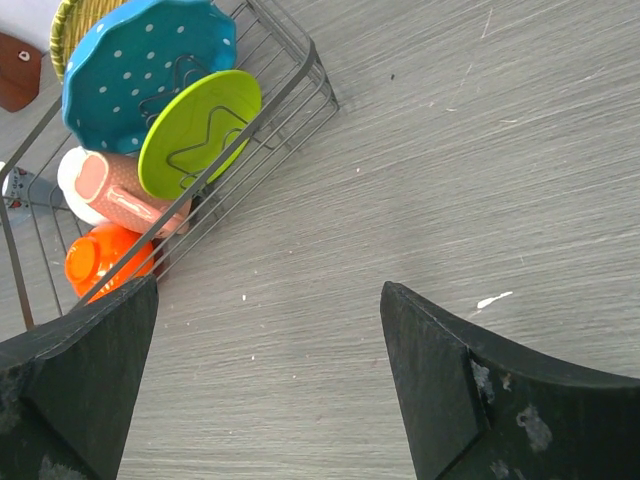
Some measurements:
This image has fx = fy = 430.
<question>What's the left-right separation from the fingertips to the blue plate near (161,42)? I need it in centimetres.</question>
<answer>left: 10.5 centimetres</answer>
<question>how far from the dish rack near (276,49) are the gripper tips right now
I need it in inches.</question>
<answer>16.4 inches</answer>
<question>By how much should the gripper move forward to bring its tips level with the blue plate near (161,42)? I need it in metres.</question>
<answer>0.321 metres</answer>
